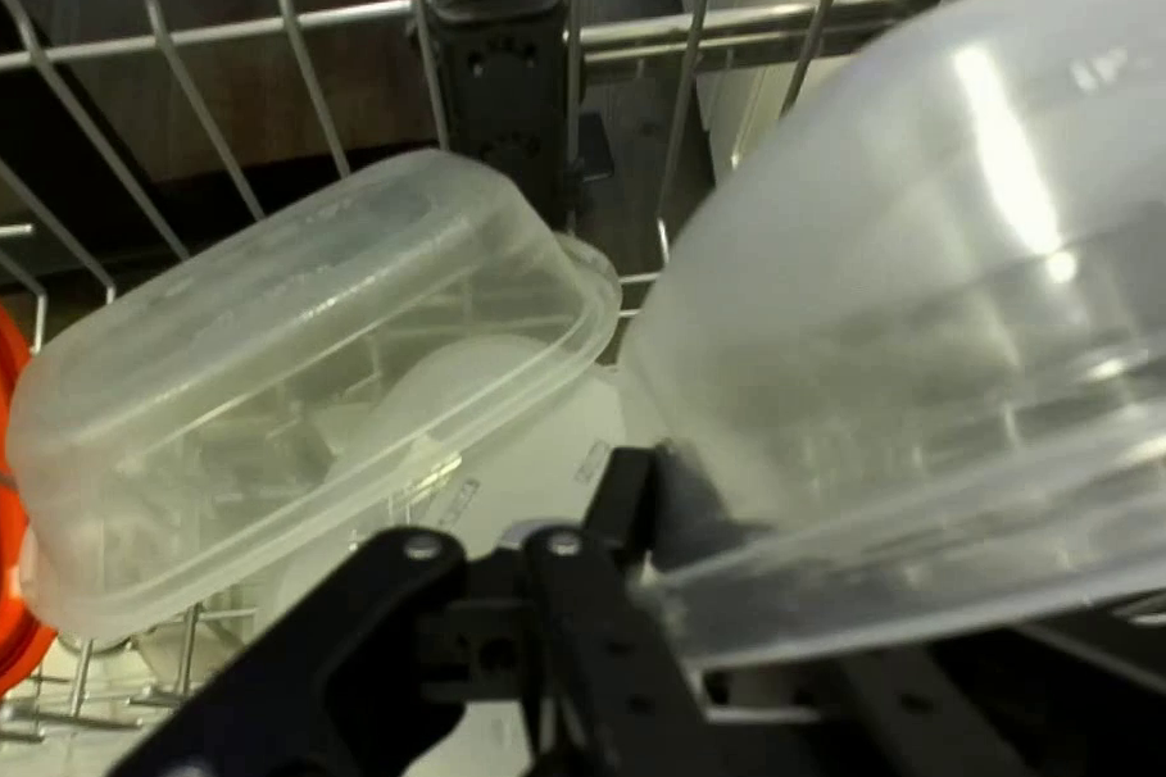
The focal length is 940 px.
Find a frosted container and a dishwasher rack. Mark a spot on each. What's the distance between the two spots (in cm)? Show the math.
Frosted container: at (194, 399), depth ~ 26.0 cm
Dishwasher rack: at (707, 40), depth ~ 33.4 cm
Gap across the image ~ 20.5 cm
Depth gap = 33.4 - 26.0 = 7.4 cm
Total distance = sqrt(gap across the image**2 + depth gap**2) = sqrt(20.5**2 + 7.4**2) = 21.8 cm
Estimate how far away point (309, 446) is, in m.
0.273
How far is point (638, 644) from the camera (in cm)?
9.9
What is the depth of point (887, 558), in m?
0.108
